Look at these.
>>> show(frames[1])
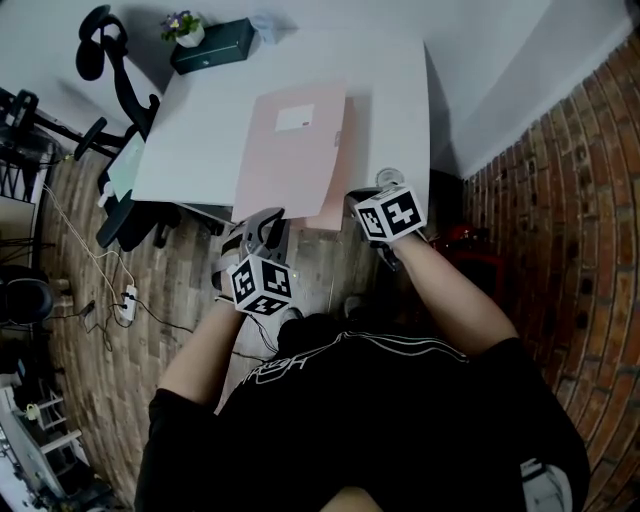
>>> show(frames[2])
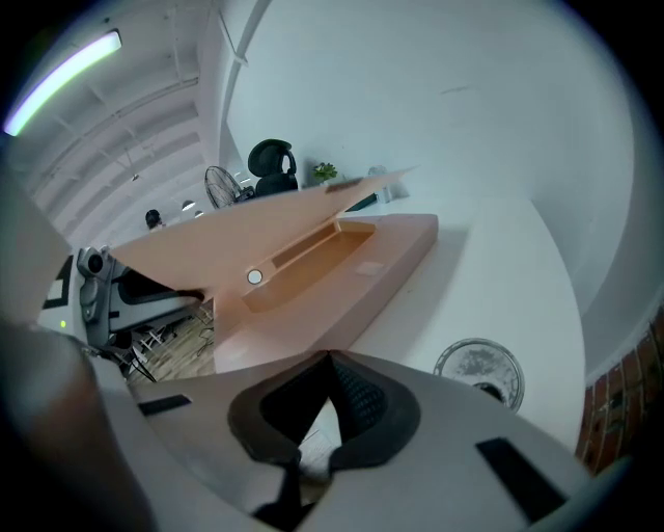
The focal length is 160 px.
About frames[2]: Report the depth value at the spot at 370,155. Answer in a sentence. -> The camera sees the spot at 370,155 at a depth of 20.0 inches.
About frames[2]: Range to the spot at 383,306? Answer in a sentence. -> The spot at 383,306 has a depth from the camera of 5.9 inches.
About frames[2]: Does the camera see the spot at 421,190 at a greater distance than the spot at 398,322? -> yes
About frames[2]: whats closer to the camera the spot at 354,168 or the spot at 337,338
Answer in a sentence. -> Comparing how far the spot at 354,168 and the spot at 337,338 are from the camera, the nearer is the spot at 337,338.
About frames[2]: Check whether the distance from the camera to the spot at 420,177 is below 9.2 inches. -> no
